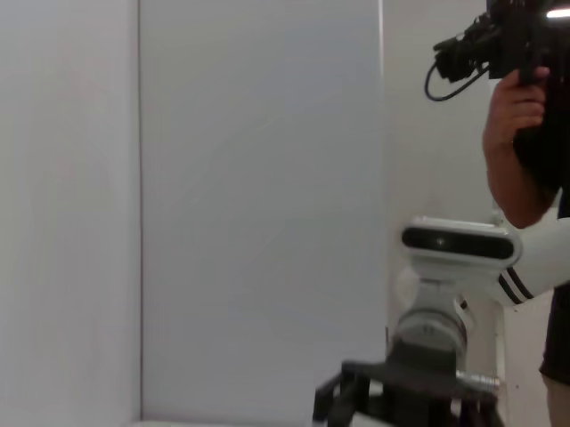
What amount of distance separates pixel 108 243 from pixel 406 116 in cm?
99.4

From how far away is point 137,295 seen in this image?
840 mm

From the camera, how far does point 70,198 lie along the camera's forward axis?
688 millimetres

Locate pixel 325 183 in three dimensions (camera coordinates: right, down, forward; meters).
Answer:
(0.068, -0.048, 0.797)

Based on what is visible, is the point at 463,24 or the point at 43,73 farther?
the point at 463,24

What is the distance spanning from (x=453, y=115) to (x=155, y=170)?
3.096 feet

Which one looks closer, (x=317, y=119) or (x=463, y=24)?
(x=317, y=119)

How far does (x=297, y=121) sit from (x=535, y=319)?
93.0cm

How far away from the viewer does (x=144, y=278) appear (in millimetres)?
851

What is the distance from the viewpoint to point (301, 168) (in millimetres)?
803

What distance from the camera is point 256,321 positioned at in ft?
2.707

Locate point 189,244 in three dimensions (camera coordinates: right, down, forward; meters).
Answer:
(-0.139, 0.044, 0.838)

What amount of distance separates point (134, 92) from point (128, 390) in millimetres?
454

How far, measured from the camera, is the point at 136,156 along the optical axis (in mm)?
840

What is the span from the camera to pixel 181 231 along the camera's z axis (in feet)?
2.755

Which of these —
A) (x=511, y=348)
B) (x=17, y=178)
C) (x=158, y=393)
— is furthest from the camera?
(x=511, y=348)

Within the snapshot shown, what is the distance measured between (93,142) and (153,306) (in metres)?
0.273

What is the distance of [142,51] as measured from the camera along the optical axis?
834 millimetres

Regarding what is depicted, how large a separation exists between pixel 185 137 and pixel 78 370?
0.363 meters

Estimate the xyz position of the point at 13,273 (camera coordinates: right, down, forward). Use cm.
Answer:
(-28.5, 6.2, 58.9)

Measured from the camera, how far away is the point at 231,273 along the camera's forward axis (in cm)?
82.9

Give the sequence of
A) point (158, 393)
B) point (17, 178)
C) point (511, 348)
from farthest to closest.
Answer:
point (511, 348) → point (158, 393) → point (17, 178)

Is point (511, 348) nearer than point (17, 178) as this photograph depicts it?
No
